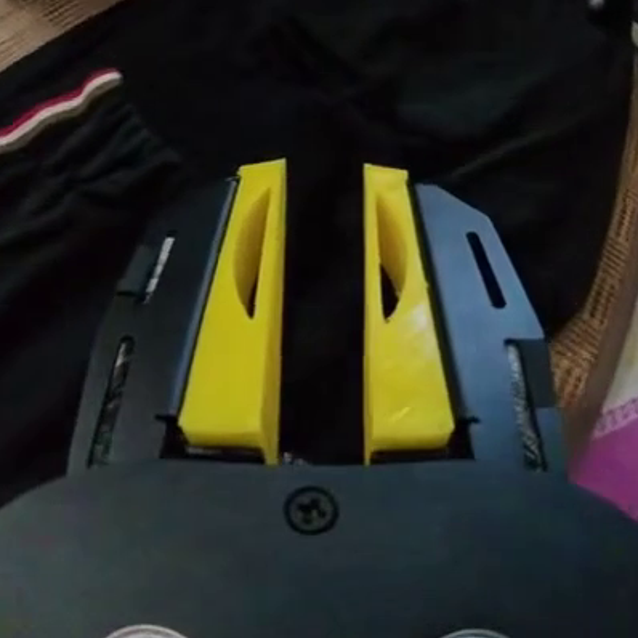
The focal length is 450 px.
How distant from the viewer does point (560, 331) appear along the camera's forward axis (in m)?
0.250

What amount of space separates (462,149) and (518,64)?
0.099 meters

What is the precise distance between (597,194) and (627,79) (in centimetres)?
13.8

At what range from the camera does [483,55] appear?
276 millimetres

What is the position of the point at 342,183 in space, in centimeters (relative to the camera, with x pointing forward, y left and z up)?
(24.7, -1.3, 7.6)

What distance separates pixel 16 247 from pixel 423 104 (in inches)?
10.24

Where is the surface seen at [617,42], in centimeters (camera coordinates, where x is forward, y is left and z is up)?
(29.0, -26.9, 22.0)

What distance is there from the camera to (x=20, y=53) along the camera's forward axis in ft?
0.857

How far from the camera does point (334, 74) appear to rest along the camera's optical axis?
0.259 meters

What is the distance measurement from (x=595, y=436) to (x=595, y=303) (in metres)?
0.083

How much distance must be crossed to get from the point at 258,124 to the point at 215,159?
35mm

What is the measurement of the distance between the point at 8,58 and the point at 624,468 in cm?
51.5

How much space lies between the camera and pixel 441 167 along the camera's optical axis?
0.252 metres

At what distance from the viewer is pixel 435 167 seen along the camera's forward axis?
0.252m

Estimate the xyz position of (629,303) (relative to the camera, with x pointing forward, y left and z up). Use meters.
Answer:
(0.268, -0.207, -0.004)

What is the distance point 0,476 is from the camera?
0.623ft

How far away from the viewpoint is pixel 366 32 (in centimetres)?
26.6

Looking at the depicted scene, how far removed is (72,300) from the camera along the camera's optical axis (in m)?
0.221
